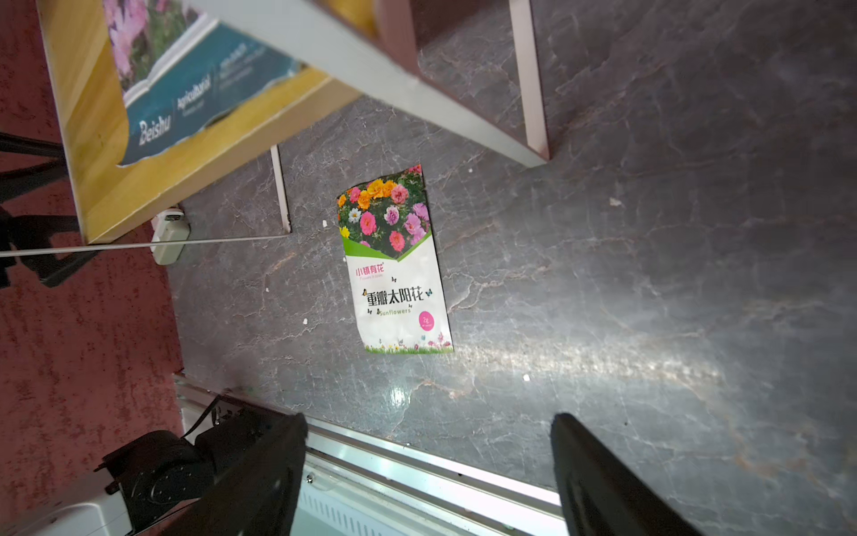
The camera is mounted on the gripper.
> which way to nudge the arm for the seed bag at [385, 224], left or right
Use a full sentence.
To reach the seed bag at [385, 224], the hand has to go left.
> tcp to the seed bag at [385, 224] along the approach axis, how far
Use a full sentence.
The seed bag at [385, 224] lies ahead of the gripper tips, along the gripper axis, by 7.6 in.
